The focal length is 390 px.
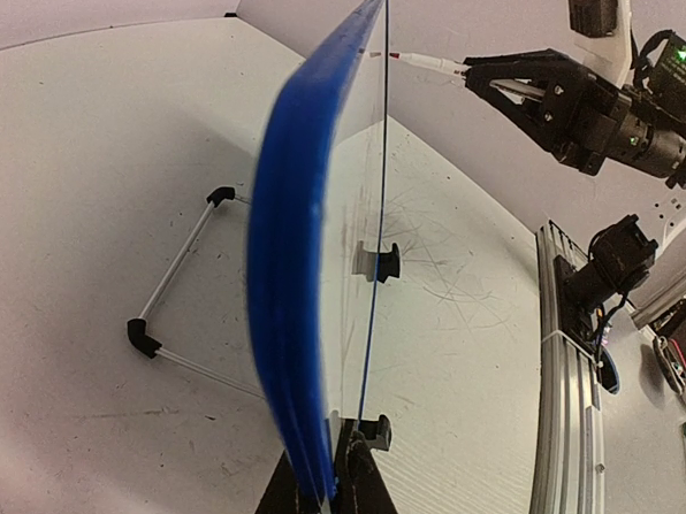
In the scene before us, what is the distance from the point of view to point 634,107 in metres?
0.222

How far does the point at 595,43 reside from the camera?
0.201 m

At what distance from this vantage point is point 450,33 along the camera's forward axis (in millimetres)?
574

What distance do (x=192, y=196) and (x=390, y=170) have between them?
28.5 cm

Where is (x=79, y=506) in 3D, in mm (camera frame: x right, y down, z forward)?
(-126, 123, 133)

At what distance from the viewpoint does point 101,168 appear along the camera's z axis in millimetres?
270

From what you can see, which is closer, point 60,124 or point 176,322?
point 176,322

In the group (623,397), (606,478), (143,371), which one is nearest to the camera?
(143,371)

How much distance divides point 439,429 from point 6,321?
0.304m

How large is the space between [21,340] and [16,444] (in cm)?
6.0

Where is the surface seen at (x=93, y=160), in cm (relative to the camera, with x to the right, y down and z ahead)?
(-20.5, -7.9, 27.0)

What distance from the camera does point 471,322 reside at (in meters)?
0.384

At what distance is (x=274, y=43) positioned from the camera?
0.642 metres

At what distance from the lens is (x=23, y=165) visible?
0.229 m

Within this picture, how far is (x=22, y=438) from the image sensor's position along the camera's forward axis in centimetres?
13.6

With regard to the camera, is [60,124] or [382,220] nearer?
[60,124]

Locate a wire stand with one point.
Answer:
[143, 338]

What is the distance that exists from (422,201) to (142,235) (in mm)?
350
